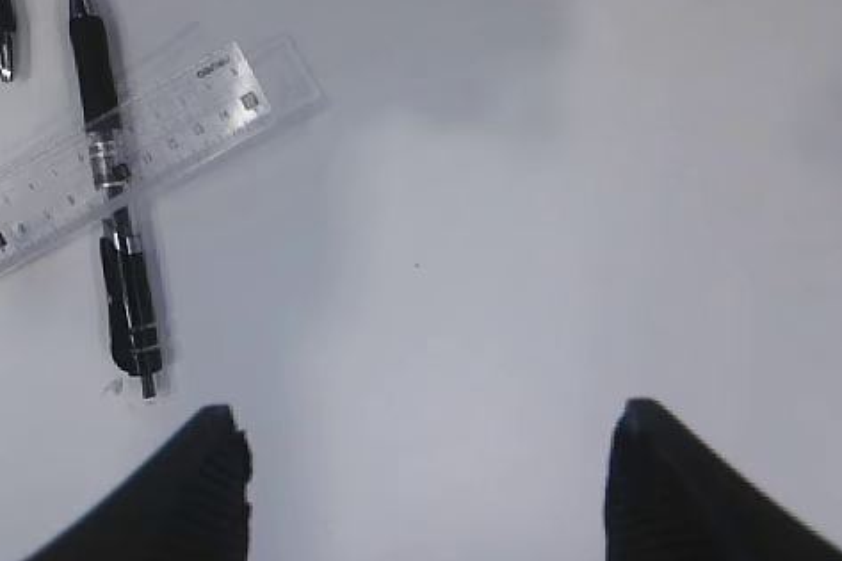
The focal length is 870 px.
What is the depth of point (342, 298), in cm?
31.5
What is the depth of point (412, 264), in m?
0.315
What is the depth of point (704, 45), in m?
0.310
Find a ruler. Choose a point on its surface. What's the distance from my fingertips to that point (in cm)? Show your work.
Where the fingertips would meet: at (422, 427), depth ≈ 12.1 cm
Ruler: at (232, 98), depth ≈ 28.9 cm
Forward = object depth − fingertip depth = 28.9 − 12.1 = 16.8 cm
Right of the fingertips ≈ -6.4 cm
Down from the fingertips ≈ -7.3 cm
Distance = √(forward² + right² + down²) = √(16.8² + (-6.4)² + (-7.3)²) = 19.4 cm
